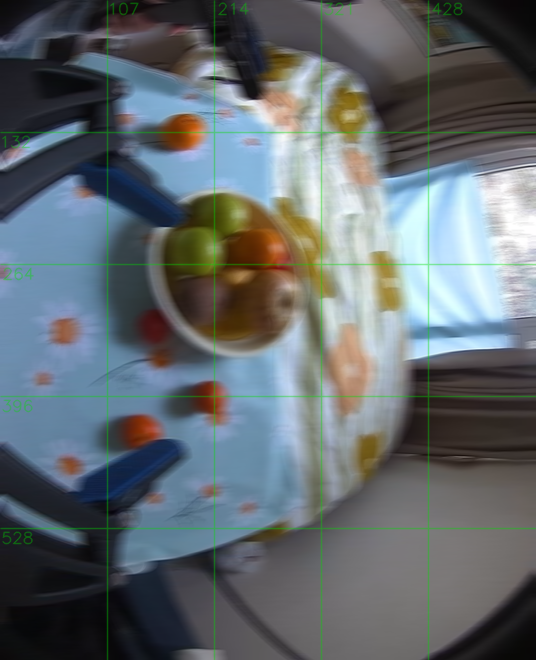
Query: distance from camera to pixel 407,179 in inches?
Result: 45.5
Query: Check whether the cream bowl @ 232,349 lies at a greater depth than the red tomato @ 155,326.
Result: Yes.
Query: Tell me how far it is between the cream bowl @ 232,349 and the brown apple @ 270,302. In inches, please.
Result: 2.5
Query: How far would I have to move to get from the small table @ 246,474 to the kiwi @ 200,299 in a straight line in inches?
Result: 9.2
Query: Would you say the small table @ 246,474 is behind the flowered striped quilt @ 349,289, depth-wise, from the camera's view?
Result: No.
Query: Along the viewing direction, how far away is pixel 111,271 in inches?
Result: 8.7
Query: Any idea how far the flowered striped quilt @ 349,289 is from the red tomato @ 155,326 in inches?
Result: 27.8
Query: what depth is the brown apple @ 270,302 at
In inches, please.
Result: 9.9
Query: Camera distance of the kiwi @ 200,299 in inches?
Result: 9.2
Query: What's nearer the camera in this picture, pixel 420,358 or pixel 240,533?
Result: pixel 240,533
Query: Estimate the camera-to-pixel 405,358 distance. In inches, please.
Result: 39.7
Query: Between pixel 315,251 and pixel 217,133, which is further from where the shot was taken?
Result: pixel 315,251
